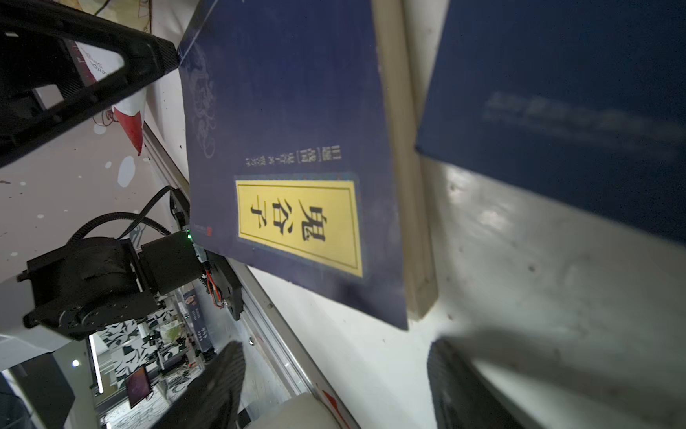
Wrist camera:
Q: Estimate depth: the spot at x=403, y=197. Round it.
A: 8 centimetres
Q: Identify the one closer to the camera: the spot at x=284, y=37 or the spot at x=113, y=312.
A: The spot at x=284, y=37
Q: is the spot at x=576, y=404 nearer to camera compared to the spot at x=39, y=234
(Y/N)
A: Y
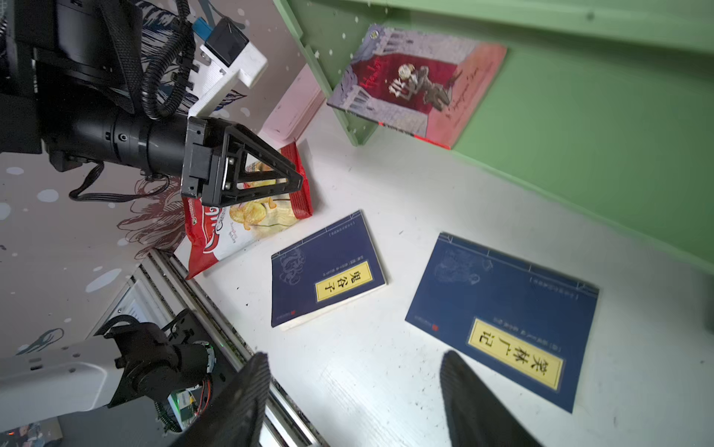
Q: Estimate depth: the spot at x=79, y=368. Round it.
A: 28 centimetres
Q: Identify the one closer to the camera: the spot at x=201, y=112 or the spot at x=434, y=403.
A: The spot at x=201, y=112
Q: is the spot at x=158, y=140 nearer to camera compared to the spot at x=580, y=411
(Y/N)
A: Y
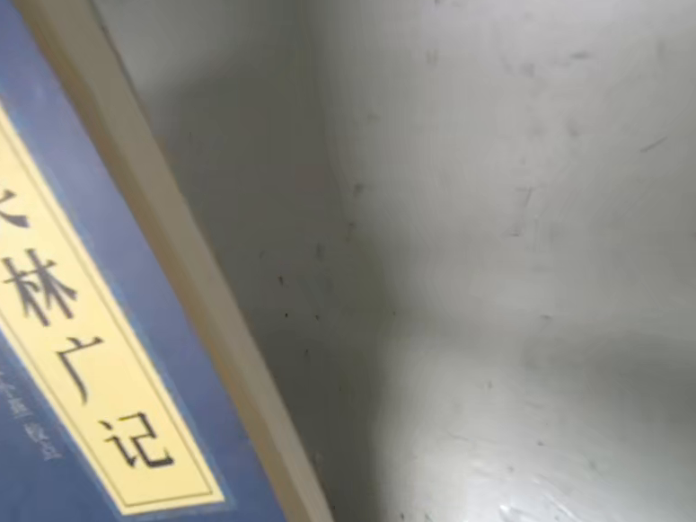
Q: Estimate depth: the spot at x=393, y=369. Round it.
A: 16 centimetres
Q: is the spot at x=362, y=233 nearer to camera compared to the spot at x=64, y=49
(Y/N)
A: N
